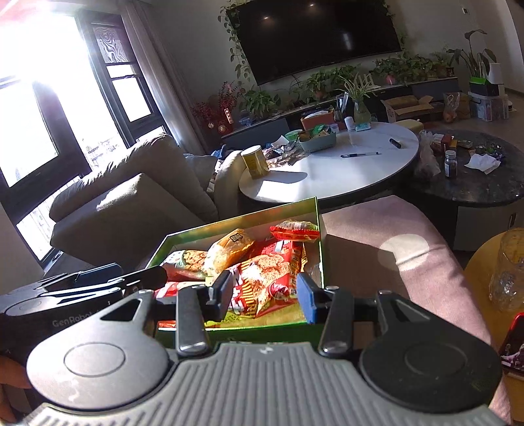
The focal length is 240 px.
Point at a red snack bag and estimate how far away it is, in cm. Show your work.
Pixel: (290, 229)
Opposite edges: (269, 229), (319, 232)
Apparent span = √((319 − 269)² + (232 − 229)²) = 50 px
Real span ≈ 5.8 cm
Depth = focal length × real span / apparent span = 240 × 5.8 / 50 = 27.8 cm
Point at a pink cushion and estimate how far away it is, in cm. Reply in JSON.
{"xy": [383, 244], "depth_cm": 30.7}
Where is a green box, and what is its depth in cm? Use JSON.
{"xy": [259, 330], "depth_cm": 19.5}
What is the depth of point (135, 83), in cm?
187.7
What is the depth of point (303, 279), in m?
0.116
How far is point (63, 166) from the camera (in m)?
1.052
